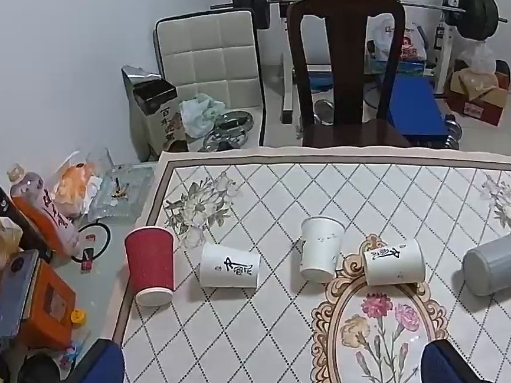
Which side of the photo, bottom or top, should a crop start from so that the oval floral medallion located at (x=370, y=334) disappears before the paper cup located at (x=321, y=233)?

Bottom

If objects were handed over in order from the top of the image to the bottom, which of the oval floral medallion located at (x=370, y=334) or the paper cup located at (x=321, y=233) would be handed over first?

The paper cup

